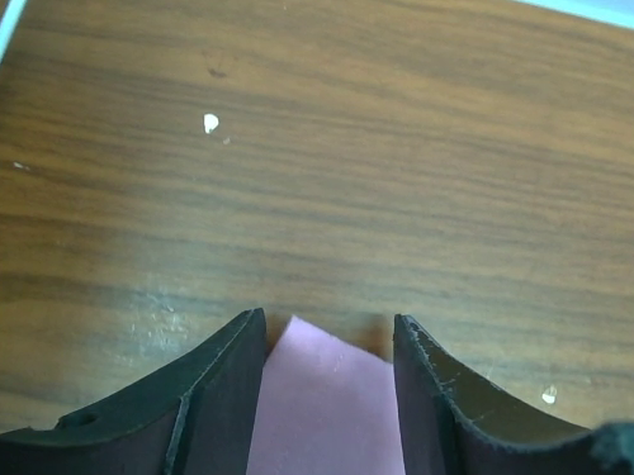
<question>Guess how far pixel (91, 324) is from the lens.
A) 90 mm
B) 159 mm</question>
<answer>B</answer>
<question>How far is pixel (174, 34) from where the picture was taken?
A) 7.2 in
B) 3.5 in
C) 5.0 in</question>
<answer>A</answer>
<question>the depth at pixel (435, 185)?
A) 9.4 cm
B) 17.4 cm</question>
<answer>B</answer>
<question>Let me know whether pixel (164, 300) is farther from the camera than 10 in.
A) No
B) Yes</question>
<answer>A</answer>
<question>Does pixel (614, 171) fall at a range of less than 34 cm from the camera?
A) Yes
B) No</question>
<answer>A</answer>
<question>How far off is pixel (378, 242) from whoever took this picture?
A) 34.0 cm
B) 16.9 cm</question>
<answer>B</answer>
